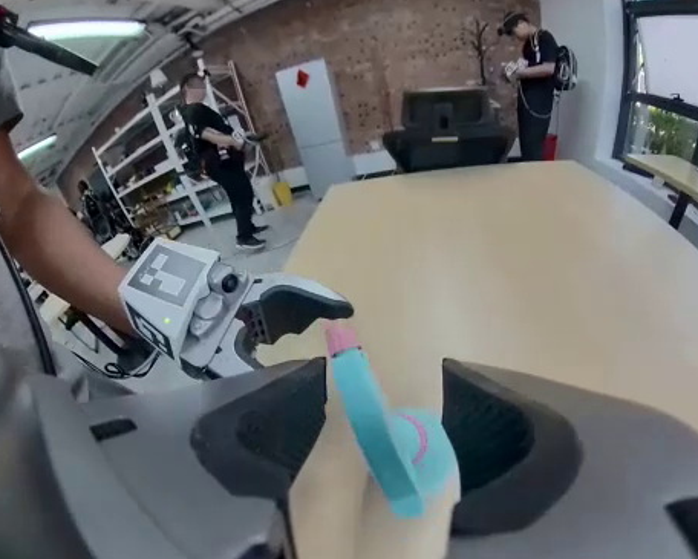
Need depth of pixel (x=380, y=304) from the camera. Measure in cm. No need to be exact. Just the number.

39

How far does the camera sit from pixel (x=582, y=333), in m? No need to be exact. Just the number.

0.24

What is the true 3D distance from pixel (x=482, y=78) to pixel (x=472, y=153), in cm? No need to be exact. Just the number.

218

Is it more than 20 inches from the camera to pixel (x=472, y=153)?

yes

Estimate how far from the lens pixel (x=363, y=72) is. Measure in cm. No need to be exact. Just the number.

207

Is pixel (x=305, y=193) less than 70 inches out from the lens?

no

